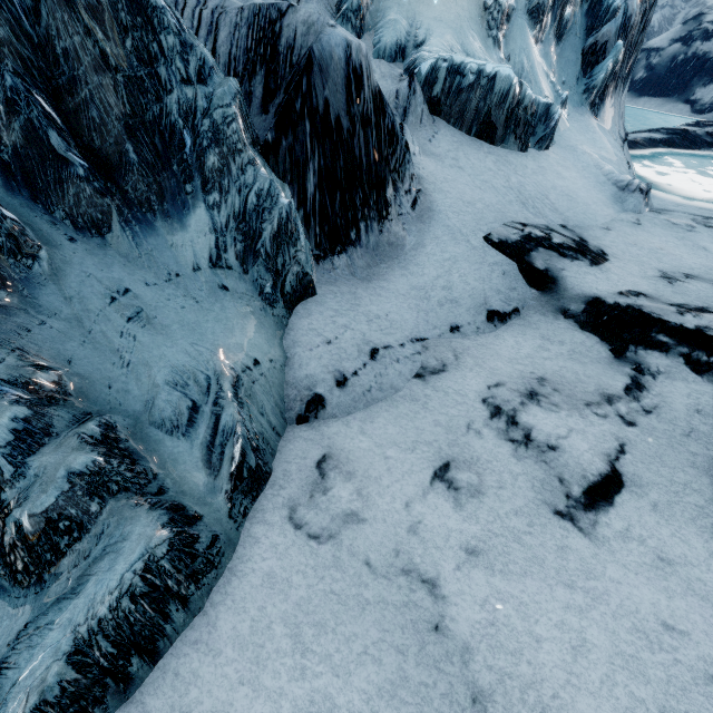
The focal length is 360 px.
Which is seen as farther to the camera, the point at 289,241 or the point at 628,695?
the point at 289,241

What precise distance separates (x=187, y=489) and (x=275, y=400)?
1.31 meters

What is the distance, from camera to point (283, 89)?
15.3ft

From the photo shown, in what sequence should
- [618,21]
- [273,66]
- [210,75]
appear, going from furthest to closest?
1. [618,21]
2. [273,66]
3. [210,75]

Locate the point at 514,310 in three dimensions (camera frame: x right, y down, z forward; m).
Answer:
(2.56, -0.75, 5.79)

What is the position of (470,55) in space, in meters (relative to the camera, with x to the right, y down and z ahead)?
(2.95, -7.78, 9.20)

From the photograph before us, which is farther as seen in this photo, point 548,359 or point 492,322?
point 492,322

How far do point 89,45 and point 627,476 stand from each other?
6.59 meters

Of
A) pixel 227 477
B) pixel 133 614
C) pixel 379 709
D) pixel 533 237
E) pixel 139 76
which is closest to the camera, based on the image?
pixel 133 614

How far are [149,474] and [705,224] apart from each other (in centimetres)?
1316

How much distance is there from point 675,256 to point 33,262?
10904 millimetres

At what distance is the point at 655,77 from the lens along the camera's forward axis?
3117 cm

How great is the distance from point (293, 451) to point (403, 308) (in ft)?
9.15

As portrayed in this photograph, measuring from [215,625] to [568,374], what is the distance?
15.9 feet

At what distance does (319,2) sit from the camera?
8312mm

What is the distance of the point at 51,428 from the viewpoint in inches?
96.6

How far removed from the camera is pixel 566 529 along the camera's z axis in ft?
11.1

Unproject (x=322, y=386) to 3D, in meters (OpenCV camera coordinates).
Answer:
(-0.40, 0.35, 4.24)

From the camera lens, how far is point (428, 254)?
6.18 metres

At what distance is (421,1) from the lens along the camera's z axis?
9.36 metres

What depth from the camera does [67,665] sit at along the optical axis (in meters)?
2.12

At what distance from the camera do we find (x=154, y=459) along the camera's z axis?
2887 mm

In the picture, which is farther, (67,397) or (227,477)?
(227,477)
